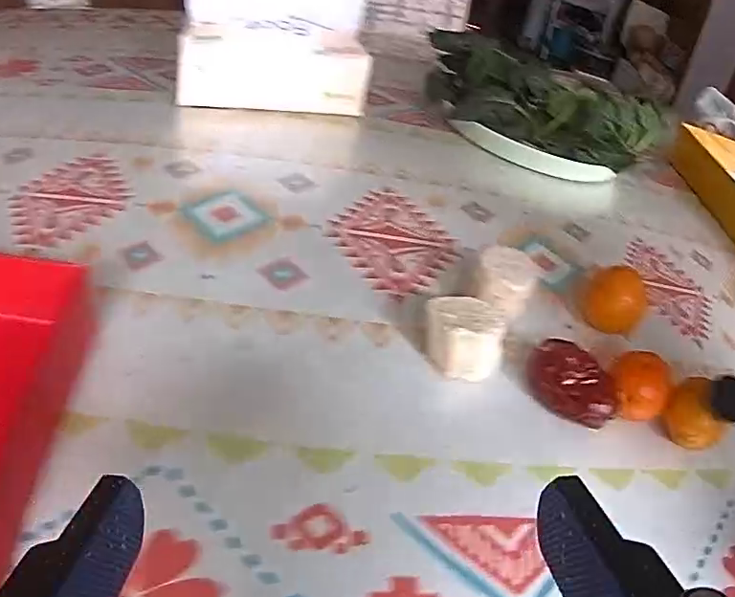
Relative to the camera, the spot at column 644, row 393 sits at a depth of 238 mm.
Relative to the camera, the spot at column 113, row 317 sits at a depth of 240 mm.
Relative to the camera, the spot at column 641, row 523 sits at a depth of 209 mm.
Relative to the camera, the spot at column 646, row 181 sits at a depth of 482 mm.
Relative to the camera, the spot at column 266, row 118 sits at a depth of 415 mm.
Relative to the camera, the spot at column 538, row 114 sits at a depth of 433 mm.
